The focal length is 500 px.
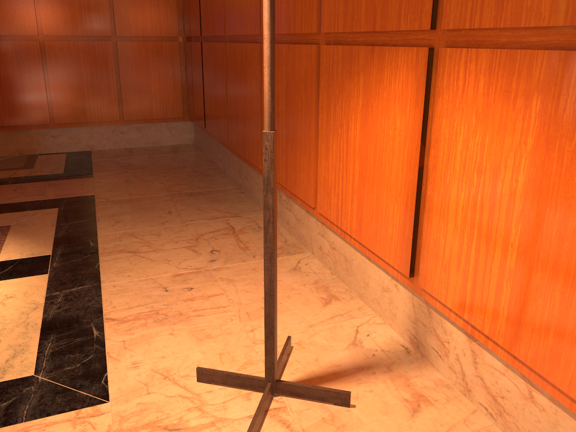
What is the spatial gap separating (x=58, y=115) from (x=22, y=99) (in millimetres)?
324

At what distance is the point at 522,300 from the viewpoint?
4.04 feet

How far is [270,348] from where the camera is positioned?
4.93 ft

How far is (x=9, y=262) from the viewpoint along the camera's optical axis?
2478 mm

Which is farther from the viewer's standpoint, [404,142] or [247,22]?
[247,22]

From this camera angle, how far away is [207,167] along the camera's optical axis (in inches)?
171

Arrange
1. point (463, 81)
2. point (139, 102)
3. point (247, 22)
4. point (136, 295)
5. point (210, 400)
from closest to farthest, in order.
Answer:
1. point (463, 81)
2. point (210, 400)
3. point (136, 295)
4. point (247, 22)
5. point (139, 102)

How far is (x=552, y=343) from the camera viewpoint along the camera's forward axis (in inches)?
45.8

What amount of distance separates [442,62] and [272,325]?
0.91 m

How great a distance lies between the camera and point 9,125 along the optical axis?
462 centimetres

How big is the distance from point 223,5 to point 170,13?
156 cm

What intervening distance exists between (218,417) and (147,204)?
2122 mm

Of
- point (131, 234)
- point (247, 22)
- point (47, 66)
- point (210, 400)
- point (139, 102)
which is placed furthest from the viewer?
point (139, 102)

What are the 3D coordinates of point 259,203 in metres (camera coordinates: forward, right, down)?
(3.39, -0.20, 0.05)

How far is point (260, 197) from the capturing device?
10.9 feet

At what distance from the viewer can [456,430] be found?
1425 mm

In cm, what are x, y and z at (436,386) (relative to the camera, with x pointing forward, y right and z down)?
(160, 48, 61)

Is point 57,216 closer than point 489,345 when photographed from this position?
No

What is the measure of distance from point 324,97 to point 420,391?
48.0 inches

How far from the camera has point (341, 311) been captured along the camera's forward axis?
204cm

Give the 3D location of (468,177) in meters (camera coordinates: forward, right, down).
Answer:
(1.37, 0.49, -0.05)

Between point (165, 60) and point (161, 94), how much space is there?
1.10 ft

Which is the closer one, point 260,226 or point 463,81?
point 463,81
